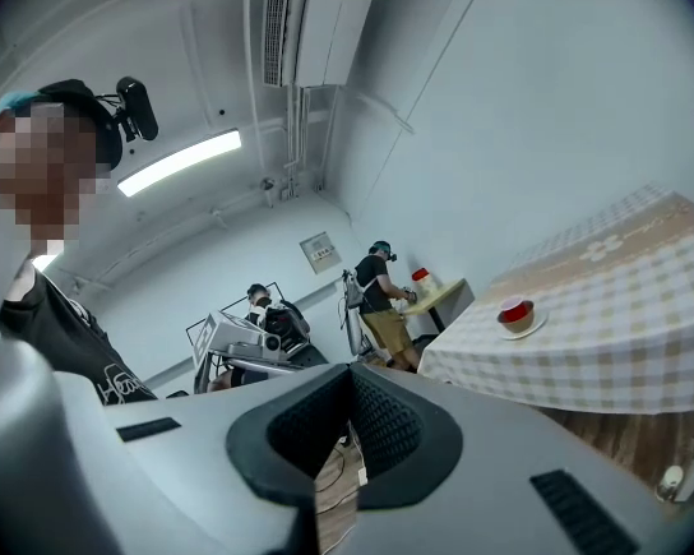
1. Camera distance of the point at 364,246? Use cm.
302 centimetres
2. How far is the point at 396,263 from me, looking through this camera? Use cm.
256 centimetres
3. Check which of the point at 517,286 and the point at 332,132 is farther from the camera.
the point at 332,132
